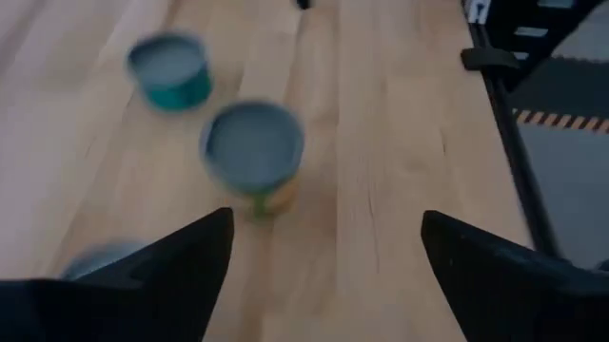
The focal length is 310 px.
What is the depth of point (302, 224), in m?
0.226
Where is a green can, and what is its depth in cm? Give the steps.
Location: (254, 147)
Endpoints: (225, 186), (295, 117)
Size in pixels = √((295 − 225)² + (186 − 117)²) = 98 px
Actual size ≈ 6.3 cm
Distance from the camera = focal length × actual size / size in pixels = 310 × 6.3 / 98 = 19.9 cm
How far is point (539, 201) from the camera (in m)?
0.250
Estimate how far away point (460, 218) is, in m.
0.238
